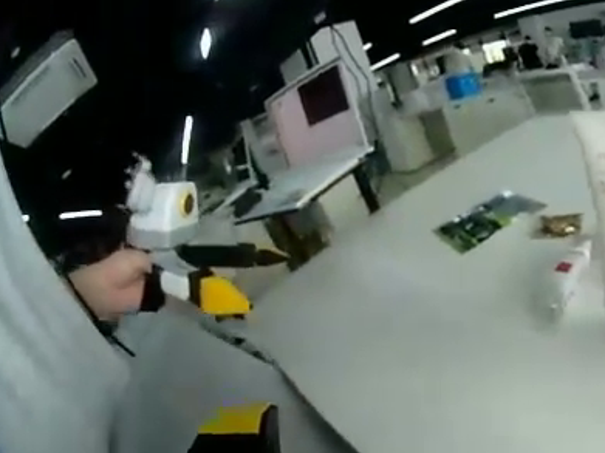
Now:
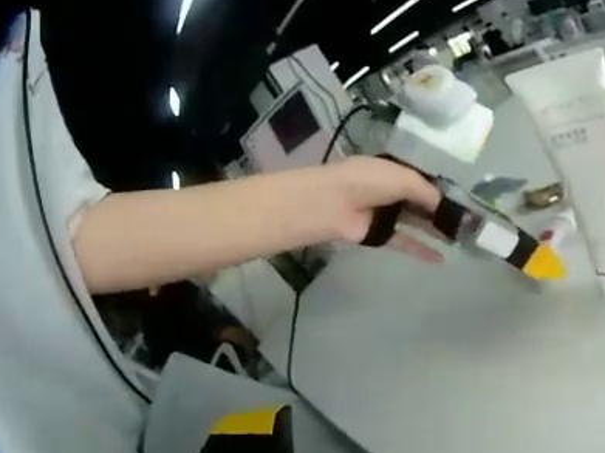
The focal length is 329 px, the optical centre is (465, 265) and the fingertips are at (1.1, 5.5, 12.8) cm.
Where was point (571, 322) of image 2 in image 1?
[572, 354]
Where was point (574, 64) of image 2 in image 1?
out of view
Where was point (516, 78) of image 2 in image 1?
[579, 117]
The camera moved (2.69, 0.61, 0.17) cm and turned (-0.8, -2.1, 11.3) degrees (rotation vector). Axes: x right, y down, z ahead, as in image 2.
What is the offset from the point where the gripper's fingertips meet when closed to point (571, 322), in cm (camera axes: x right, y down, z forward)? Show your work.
Same point in image 1: (572, 354)
Lens distortion: too large to triangulate
Depth by eye ≈ 25.8 cm
Right of the camera ≈ 8.7 cm
Down from the camera ≈ 4.7 cm
From the fingertips = (right, down, depth) − fingertips = (8.7, 4.7, 25.8) − (1.1, 5.5, 12.8) = (7.6, -0.8, 13.0) cm
Would the fingertips close on that exact spot? no
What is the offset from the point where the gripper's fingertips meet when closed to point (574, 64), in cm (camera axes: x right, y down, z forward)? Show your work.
Same point in image 1: out of view, so can't triangulate
Depth by eye ≈ 14.8 cm
Right of the camera ≈ 6.0 cm
Down from the camera ≈ -11.0 cm
From the fingertips = (right, down, depth) − fingertips = (6.0, -11.0, 14.8) − (1.1, 5.5, 12.8) = (4.9, -16.5, 2.0) cm
Would the fingertips close on that exact spot? no
